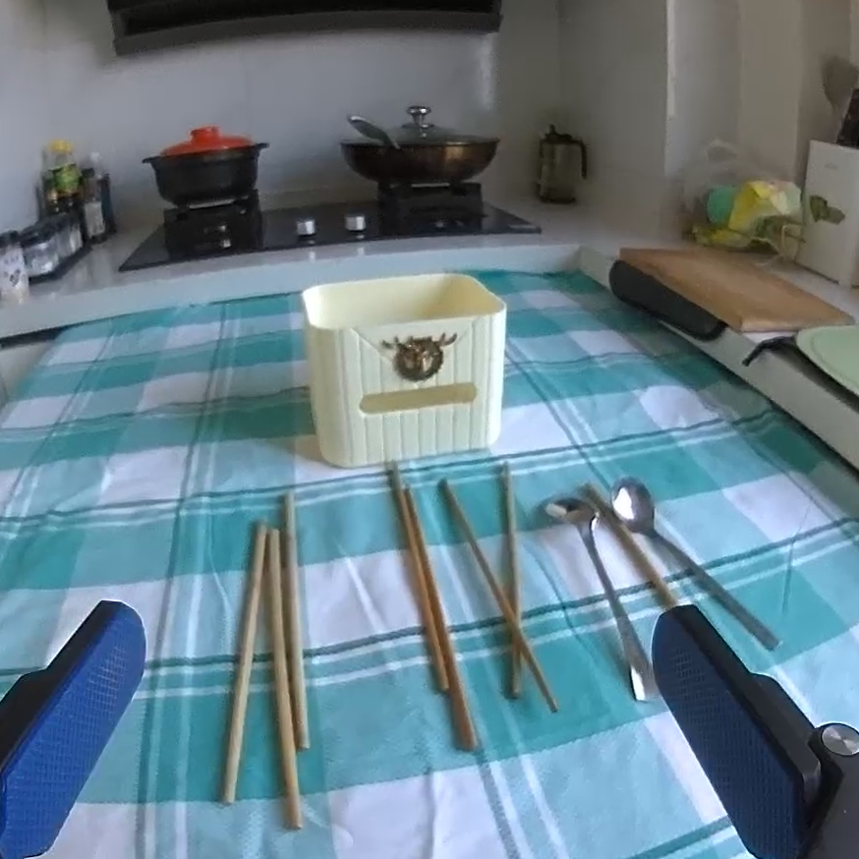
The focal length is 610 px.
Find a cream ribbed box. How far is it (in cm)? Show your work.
Location: (402, 355)
Endpoints: (309, 378), (502, 360)
Size in the image = sqrt((502 - 309)^2 + (378 - 360)^2) = 194 px
Real size ≈ 15.7 cm
Distance = focal length * real size / size in the image = 610 * 15.7 / 194 = 49.4 cm
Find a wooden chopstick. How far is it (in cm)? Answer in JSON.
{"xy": [255, 572], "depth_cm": 39.8}
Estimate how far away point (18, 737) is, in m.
0.066
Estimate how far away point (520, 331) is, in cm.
76.5
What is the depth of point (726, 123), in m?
0.967
